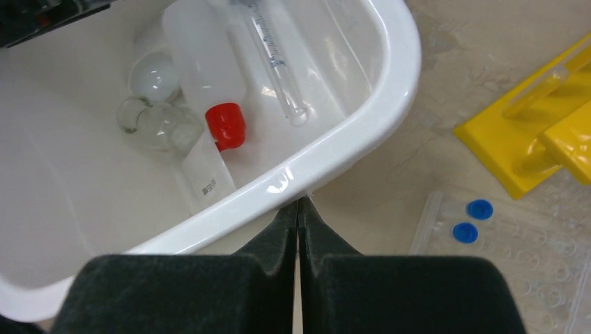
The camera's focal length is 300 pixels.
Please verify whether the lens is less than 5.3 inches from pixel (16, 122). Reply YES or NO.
NO
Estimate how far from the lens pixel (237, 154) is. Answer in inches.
Looks like 11.3 inches.
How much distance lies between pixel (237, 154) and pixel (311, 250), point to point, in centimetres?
About 21.8 centimetres.
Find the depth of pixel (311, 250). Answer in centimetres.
Roughly 8.1 centimetres from the viewpoint.
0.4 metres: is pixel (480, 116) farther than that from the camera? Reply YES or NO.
NO
